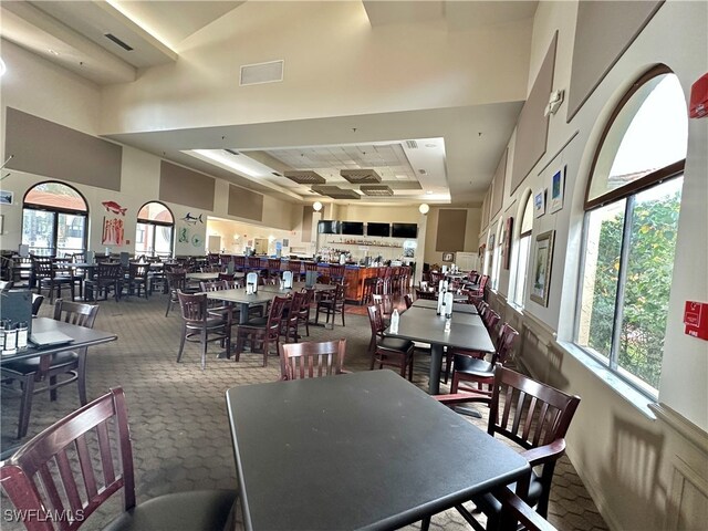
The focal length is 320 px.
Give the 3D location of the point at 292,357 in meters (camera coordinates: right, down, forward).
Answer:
(-0.38, 0.57, 2.01)

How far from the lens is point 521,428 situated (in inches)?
111

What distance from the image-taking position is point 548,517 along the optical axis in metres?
1.90

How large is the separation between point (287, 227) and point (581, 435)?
1776cm

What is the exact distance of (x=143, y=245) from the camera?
10.9 meters

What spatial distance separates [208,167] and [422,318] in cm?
1087

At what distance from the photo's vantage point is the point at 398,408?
1.47m

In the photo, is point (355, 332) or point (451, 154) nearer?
point (355, 332)

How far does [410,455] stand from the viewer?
1.13m

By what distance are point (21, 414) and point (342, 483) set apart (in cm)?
265

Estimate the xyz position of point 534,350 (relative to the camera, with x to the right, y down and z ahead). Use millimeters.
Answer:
(2107, 986, 3762)

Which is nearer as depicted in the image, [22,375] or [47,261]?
[22,375]

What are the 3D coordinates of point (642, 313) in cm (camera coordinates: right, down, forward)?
(179, 30, 201)

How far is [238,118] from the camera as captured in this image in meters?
7.19

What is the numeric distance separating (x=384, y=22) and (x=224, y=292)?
566cm

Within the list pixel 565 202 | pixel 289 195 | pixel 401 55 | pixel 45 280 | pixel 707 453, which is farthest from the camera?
pixel 289 195

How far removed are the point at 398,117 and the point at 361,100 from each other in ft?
2.65

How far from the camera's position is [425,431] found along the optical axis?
129 cm

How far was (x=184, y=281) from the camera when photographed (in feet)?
24.4

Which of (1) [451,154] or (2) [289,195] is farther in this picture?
(2) [289,195]

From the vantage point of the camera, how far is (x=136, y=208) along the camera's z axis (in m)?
10.3

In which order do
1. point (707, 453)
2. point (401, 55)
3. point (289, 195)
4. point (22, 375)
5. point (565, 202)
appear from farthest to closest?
point (289, 195) > point (401, 55) > point (565, 202) > point (22, 375) > point (707, 453)

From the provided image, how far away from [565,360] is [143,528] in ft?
9.89
